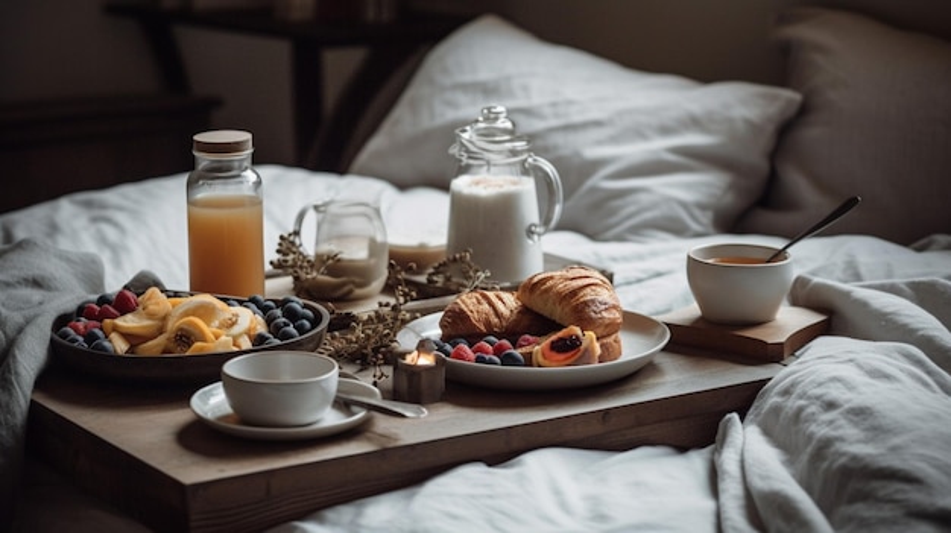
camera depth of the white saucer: 1.8 m
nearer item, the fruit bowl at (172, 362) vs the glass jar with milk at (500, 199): the fruit bowl
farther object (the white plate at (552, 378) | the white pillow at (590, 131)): the white pillow
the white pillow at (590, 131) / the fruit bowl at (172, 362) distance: 1.1 m
